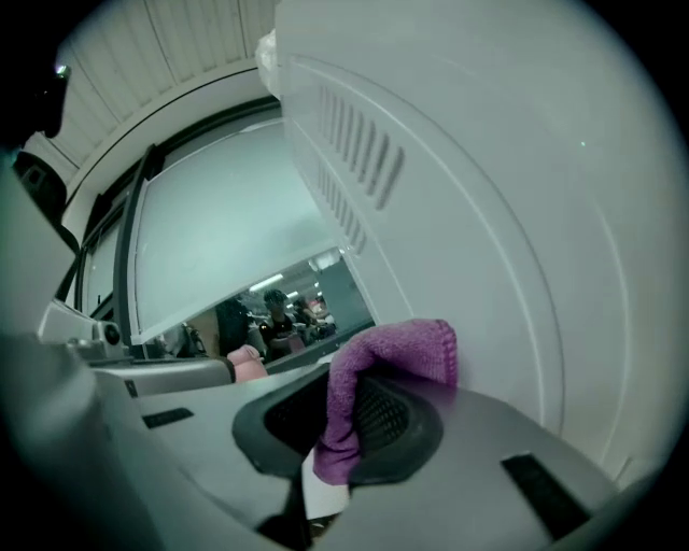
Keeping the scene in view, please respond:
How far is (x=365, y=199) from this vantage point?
0.375 ft

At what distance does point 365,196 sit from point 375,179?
0.020 m

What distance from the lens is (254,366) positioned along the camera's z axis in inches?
11.30

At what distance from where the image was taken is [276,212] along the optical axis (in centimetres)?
70.5

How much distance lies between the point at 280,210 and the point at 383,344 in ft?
2.620

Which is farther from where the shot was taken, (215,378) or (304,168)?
(304,168)

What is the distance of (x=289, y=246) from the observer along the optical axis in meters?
0.669

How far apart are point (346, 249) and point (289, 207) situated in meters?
0.661

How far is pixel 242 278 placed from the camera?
2.009 ft

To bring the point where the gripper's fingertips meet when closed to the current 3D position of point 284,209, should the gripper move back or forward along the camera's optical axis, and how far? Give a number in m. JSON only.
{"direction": "forward", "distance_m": 0.608}

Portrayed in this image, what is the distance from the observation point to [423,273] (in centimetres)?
8.7

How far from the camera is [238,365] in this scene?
270 millimetres

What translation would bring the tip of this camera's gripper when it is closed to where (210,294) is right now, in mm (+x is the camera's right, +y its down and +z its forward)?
(-572, 13, 470)

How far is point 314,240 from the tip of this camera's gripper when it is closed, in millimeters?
636

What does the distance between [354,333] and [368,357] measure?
0.471 metres

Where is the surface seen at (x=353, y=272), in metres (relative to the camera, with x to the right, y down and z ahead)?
(0.011, -0.008, 0.211)

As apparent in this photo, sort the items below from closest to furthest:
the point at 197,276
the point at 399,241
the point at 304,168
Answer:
1. the point at 399,241
2. the point at 304,168
3. the point at 197,276

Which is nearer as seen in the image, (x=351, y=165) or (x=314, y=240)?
(x=351, y=165)

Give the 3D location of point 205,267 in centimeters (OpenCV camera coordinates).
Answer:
(-63.9, -5.2, 60.2)

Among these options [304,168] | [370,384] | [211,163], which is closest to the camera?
[370,384]

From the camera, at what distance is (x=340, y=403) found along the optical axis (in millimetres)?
84

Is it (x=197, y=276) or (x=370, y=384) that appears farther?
(x=197, y=276)

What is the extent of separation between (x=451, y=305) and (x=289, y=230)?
2.375 feet

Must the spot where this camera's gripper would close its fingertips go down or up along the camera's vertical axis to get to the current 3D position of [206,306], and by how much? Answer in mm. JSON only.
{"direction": "down", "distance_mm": 63}

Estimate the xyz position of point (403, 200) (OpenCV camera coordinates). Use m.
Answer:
(0.031, -0.042, 0.079)

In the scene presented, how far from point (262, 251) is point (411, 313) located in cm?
69.1

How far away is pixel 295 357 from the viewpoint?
499mm
